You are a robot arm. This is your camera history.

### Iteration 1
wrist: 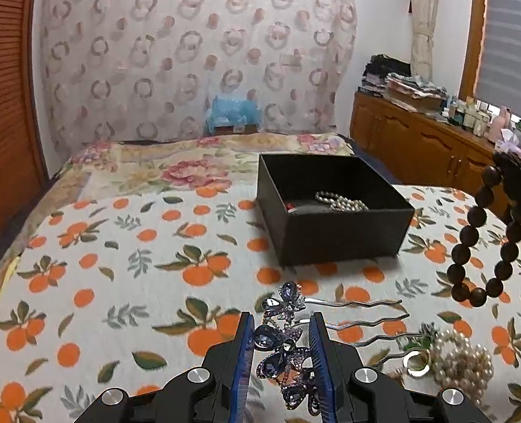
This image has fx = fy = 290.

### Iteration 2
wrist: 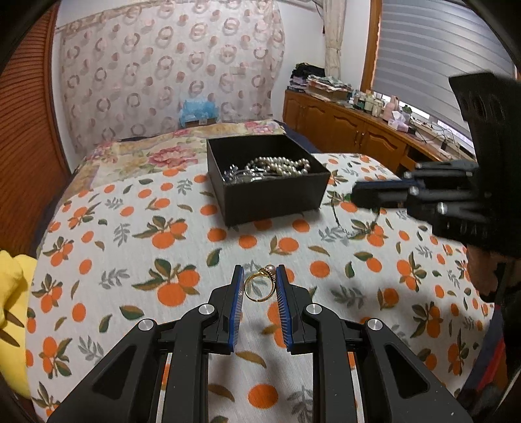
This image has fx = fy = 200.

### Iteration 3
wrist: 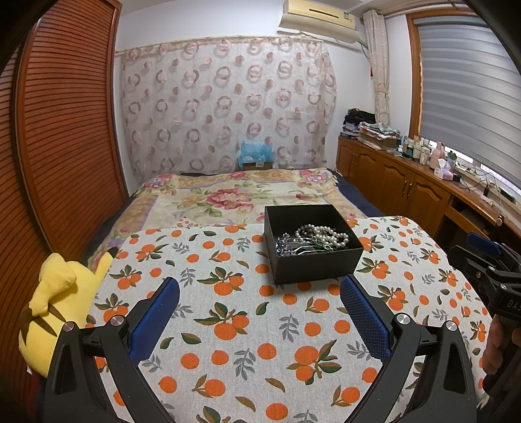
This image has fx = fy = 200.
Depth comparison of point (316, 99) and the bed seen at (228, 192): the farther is point (316, 99).
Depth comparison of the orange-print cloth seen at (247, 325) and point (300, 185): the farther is point (300, 185).
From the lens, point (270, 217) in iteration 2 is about 24.1 centimetres away.
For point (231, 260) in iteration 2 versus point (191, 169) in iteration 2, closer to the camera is point (231, 260) in iteration 2.
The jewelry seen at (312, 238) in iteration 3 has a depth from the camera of 32.2 centimetres.
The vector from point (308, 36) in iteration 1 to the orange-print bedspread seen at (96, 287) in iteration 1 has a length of 217.7 centimetres.
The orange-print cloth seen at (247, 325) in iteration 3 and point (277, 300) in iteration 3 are 5.4 centimetres apart.
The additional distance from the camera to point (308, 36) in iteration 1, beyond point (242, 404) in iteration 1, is 176.2 centimetres.
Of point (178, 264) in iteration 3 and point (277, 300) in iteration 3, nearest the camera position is point (277, 300) in iteration 3.
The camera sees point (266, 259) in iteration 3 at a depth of 31.8 centimetres.
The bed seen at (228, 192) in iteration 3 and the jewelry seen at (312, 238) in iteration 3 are 97.3 centimetres apart.
